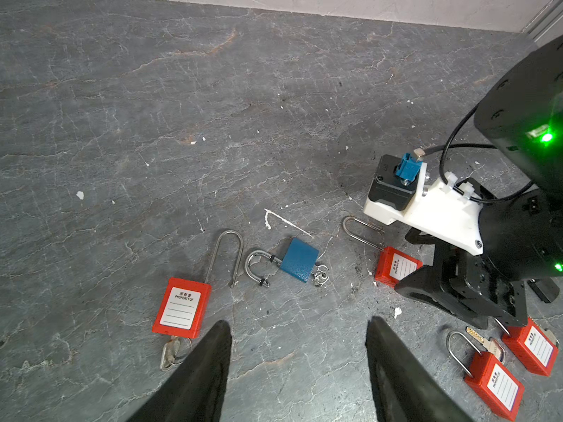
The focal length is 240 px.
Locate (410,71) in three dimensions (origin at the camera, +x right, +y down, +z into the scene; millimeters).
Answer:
(251, -254, 430)

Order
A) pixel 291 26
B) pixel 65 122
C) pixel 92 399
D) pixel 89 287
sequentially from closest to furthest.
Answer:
1. pixel 92 399
2. pixel 89 287
3. pixel 65 122
4. pixel 291 26

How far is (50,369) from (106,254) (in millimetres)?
94

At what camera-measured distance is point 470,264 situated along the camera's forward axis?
17.0cm

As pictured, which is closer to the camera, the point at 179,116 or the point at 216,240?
the point at 216,240

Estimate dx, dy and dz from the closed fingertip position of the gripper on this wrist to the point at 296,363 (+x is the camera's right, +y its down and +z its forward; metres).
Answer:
(0.010, 0.097, 0.150)

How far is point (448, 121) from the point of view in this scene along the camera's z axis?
1.305 ft

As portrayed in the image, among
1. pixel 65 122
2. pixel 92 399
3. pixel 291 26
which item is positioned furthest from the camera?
pixel 291 26

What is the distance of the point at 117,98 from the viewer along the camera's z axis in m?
0.324

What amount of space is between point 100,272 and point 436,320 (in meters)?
0.374

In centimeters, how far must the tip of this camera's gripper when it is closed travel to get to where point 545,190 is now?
16.3

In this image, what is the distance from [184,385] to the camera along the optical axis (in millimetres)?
67

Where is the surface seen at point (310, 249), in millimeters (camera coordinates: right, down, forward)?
(35, 41, 273)

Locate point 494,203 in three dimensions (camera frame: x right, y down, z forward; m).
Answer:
(0.172, -0.005, 0.177)

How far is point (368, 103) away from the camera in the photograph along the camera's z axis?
38.4cm

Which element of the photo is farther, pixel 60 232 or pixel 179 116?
pixel 179 116

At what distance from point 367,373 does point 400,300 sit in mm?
86

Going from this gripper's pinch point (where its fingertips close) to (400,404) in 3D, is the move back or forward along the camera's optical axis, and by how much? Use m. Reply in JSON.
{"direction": "back", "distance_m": 0.029}

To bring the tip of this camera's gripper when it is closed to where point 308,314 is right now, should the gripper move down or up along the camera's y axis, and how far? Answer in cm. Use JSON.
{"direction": "down", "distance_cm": 5.9}

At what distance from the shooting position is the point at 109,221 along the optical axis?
10.68 inches

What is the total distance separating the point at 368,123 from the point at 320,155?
0.351 feet

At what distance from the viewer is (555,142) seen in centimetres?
10.1

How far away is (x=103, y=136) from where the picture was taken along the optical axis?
11.92 inches

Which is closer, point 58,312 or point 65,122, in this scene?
point 58,312

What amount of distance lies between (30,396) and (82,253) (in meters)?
0.110

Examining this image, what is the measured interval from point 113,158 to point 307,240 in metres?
0.249

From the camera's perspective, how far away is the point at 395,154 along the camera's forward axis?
355mm
